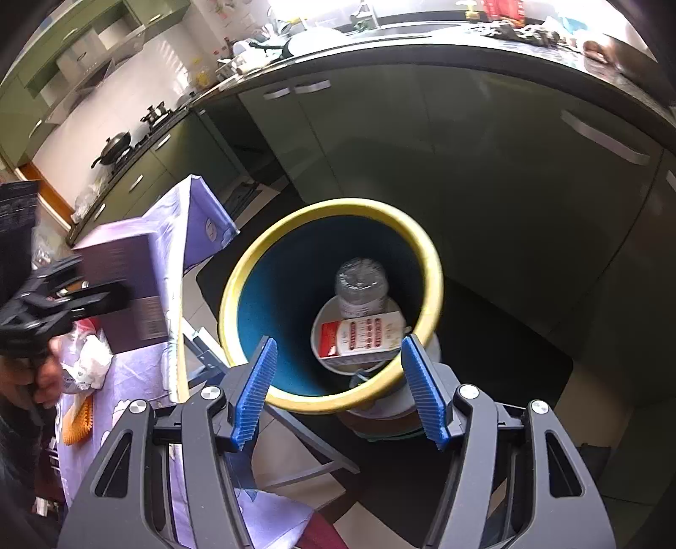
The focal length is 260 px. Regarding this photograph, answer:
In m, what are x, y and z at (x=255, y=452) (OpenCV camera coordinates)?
(-0.302, 0.657, 0.792)

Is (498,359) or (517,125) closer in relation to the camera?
(517,125)

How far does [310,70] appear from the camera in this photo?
462 mm

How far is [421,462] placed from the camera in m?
0.613

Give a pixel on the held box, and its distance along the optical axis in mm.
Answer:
[123,275], 109 mm

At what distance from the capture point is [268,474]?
72.9 cm

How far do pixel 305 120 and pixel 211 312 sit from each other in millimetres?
1022

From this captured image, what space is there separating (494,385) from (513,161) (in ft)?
2.077

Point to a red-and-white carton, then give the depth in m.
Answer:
(363, 335), 0.325 m

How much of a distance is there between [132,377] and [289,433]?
2.431 ft

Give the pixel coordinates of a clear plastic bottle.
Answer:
(361, 283)

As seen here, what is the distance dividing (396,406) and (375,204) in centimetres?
32.4

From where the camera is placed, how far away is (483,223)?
1.623ft

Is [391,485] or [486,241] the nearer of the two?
[486,241]

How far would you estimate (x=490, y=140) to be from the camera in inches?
12.82

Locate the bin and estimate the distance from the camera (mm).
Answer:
[430,262], 217 mm

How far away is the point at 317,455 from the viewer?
2.399 feet

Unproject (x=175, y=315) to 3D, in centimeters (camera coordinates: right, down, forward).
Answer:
(-16.1, 3.7, 22.5)

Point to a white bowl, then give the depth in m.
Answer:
[326,313], 0.390 m

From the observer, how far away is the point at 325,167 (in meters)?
0.836

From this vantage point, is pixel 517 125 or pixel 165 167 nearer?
pixel 517 125

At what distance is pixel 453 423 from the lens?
0.203 ft
